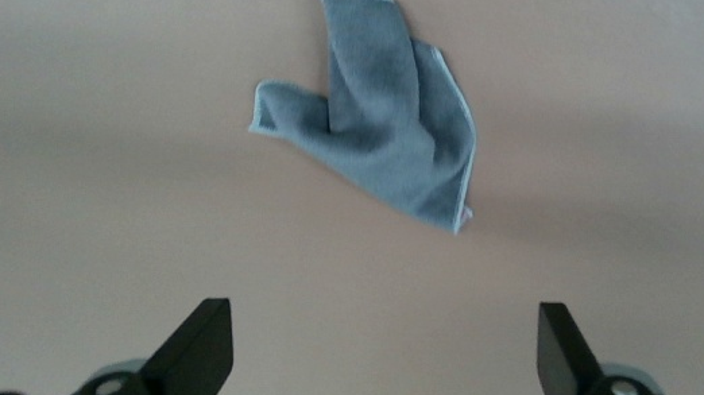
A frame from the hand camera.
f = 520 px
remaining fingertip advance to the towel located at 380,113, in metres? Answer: 0.259 metres.
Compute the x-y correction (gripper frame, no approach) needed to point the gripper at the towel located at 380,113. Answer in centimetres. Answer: Left by 2.1 centimetres, up by 3.8 centimetres.
